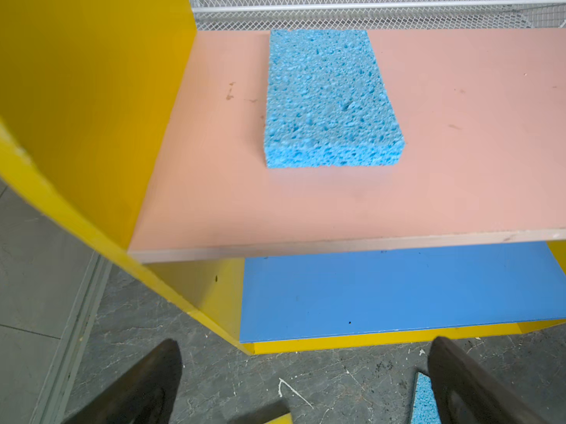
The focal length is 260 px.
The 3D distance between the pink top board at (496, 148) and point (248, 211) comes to 15.5 cm.
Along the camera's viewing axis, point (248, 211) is 13.6 cm out.
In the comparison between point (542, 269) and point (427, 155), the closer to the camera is point (427, 155).
